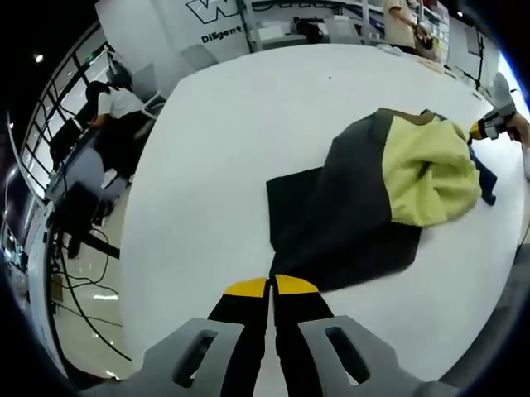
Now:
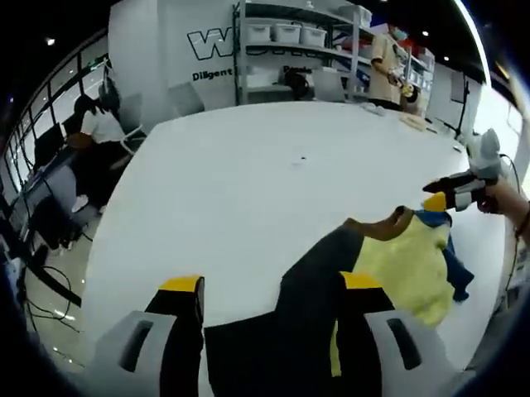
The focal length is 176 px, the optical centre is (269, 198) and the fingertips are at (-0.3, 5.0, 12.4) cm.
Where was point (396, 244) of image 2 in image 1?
[422, 130]
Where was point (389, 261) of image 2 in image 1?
[417, 143]
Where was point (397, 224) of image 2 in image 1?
[422, 116]
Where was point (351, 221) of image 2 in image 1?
[380, 110]
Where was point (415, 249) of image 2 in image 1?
[439, 139]
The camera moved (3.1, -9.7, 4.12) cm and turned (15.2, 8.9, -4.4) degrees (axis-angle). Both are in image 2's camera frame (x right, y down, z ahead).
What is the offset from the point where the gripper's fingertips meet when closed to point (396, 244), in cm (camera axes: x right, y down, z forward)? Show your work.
Same point in image 1: (422, 130)
Lens distortion: too large to triangulate
Estimated depth: about 20.5 cm
Right of the camera: about 18.9 cm
Down from the camera: about 6.9 cm
Offset = (right, down, depth) - fingertips = (18.9, 6.9, 20.5) - (-0.3, 5.0, 12.4) = (19.2, 1.9, 8.1) cm
Would the fingertips close on that exact spot? no
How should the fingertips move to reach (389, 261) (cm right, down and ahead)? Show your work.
Same point in image 1: (417, 143)
Lens distortion: too large to triangulate
Estimated depth: about 18.7 cm
Right of the camera: about 16.4 cm
Down from the camera: about 8.7 cm
Offset = (right, down, depth) - fingertips = (16.4, 8.7, 18.7) - (-0.3, 5.0, 12.4) = (16.7, 3.7, 6.3) cm
Would the fingertips close on that exact spot? no
